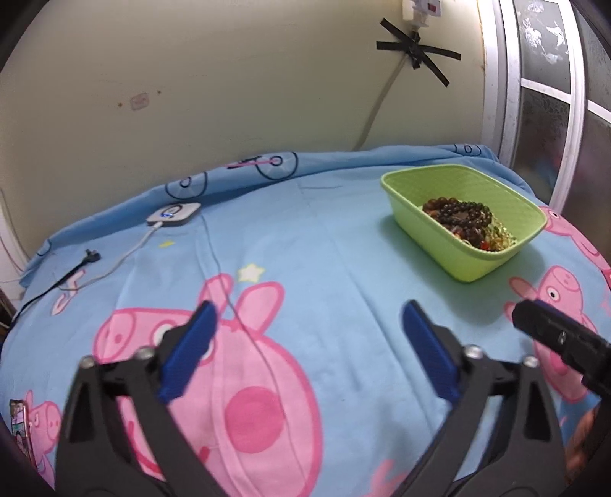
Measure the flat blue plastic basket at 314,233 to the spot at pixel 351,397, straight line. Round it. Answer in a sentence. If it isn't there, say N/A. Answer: N/A
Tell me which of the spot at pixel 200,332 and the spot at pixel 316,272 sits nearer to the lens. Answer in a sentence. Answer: I'd say the spot at pixel 200,332.
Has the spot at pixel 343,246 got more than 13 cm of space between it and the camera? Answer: Yes
